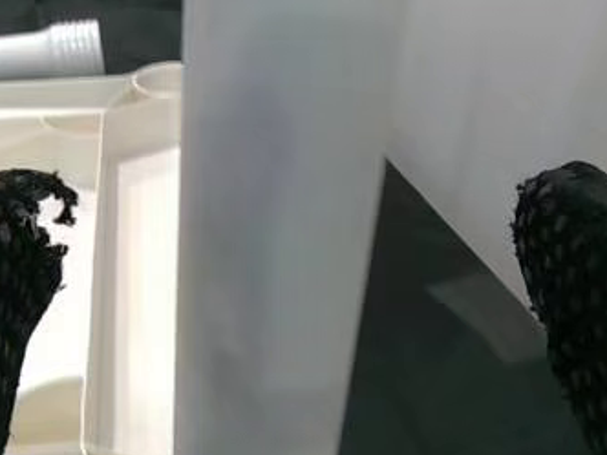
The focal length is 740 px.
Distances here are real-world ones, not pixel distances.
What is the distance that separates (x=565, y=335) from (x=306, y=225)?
0.109ft

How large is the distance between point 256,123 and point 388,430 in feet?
0.687

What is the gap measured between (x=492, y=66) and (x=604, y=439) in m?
0.346

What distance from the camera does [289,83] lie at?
8.5 cm

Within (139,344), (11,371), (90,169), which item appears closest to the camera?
(11,371)

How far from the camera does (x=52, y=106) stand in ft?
1.367

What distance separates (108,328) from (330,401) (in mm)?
182

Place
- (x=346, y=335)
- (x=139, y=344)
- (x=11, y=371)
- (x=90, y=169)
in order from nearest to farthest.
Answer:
(x=11, y=371) < (x=346, y=335) < (x=139, y=344) < (x=90, y=169)

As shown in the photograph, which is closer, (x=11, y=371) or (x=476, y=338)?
(x=11, y=371)

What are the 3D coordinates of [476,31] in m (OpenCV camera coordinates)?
(0.095, -0.109, 0.413)

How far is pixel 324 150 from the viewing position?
9.1cm

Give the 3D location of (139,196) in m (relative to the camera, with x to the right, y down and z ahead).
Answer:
(-0.080, -0.016, 0.355)

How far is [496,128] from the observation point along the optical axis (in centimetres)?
41.6

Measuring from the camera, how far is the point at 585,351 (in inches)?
3.52

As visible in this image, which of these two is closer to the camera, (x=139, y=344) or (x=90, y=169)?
(x=139, y=344)

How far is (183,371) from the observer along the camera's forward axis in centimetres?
11.7

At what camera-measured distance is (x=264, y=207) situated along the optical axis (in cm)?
9.5

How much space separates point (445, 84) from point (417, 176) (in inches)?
2.66

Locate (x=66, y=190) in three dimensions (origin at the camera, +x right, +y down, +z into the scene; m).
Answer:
(-0.030, -0.005, 0.092)

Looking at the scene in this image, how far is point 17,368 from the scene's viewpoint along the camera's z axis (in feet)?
0.275

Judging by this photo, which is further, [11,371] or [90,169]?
[90,169]

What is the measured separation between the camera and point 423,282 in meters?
0.352

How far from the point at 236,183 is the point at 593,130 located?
30.3 centimetres
